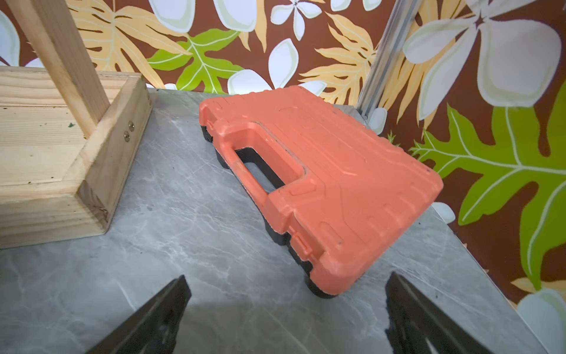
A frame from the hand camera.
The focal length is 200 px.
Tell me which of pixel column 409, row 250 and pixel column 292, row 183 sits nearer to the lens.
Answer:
pixel column 292, row 183
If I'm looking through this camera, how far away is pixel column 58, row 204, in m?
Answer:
approximately 0.149 meters
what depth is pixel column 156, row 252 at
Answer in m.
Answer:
approximately 0.178 meters
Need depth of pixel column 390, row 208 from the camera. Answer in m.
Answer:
approximately 0.177 meters
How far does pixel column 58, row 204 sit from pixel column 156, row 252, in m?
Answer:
approximately 0.076 meters
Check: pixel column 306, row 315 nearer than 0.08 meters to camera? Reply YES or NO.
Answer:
NO
